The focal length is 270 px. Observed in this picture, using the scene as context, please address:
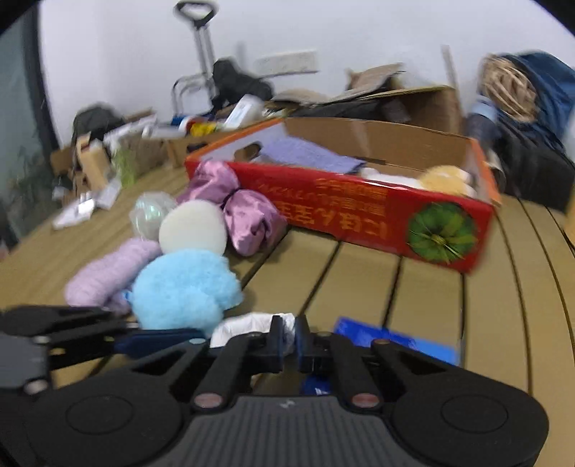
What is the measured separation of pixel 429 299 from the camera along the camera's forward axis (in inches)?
7.19

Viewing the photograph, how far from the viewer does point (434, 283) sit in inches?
7.61

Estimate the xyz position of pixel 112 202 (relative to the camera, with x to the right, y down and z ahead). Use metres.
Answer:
(-0.351, -0.115, 0.438)

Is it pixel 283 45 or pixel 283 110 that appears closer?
pixel 283 110

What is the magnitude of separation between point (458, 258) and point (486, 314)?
0.05 metres

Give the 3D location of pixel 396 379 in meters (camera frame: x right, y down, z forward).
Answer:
(0.031, 0.034, 0.067)

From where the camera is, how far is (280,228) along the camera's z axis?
24.5 cm

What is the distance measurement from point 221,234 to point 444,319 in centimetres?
18.3

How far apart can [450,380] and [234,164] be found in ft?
0.84

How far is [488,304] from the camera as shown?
16.7cm

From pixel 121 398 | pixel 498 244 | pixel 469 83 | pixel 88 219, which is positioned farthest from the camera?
pixel 469 83

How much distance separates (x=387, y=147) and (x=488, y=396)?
15.71 inches

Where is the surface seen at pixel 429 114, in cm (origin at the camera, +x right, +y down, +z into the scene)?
(28.7, -29.7, 43.1)

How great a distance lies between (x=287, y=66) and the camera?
82.4 cm

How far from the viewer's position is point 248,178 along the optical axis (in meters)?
0.25

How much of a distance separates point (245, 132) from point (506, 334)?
406 millimetres

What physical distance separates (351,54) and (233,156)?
2.369 feet

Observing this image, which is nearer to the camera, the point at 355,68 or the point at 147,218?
the point at 147,218

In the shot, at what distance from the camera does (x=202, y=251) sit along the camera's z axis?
0.662ft

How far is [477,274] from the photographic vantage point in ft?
0.63

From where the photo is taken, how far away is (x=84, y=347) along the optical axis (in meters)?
0.11

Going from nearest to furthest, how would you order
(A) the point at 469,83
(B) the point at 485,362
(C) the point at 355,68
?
(B) the point at 485,362 < (A) the point at 469,83 < (C) the point at 355,68

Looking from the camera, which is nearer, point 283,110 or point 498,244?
point 498,244
